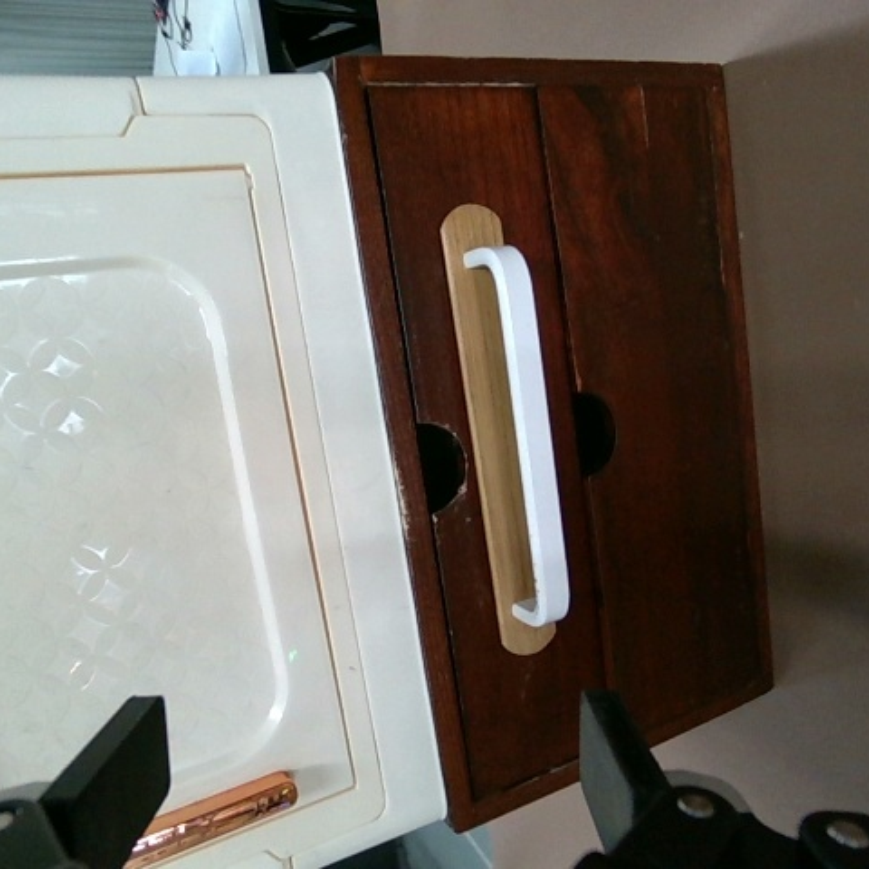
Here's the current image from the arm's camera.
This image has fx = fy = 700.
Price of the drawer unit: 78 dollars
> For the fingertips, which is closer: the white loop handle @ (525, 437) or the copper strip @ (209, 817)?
white loop handle
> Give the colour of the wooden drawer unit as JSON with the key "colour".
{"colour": "dark reddish brown"}
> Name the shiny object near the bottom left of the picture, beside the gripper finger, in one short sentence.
It is a shiny copper-coloured strip on the cream plastic panel.
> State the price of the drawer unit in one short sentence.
The drawer unit costs 78 dollars.
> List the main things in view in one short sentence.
There is a dark wooden drawer unit, a handle on a backing plate, a cream plastic cabinet with a shiny copper-coloured strip, and black gripper fingers.
